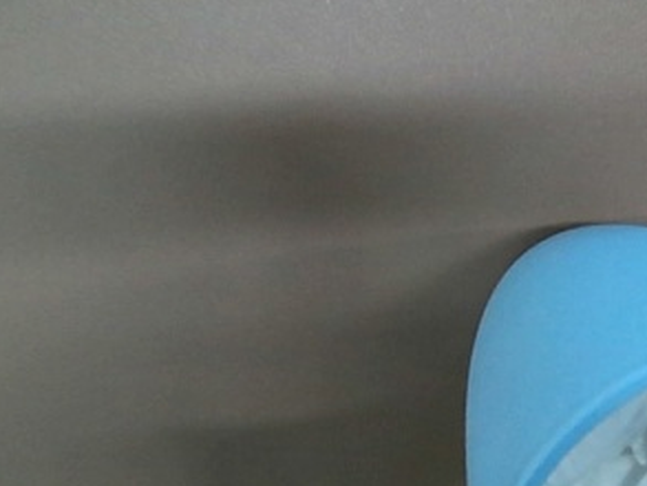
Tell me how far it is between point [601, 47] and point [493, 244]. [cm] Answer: 5.2
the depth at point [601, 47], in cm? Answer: 18.9
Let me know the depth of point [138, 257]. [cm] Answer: 20.7
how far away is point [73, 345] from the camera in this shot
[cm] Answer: 21.3
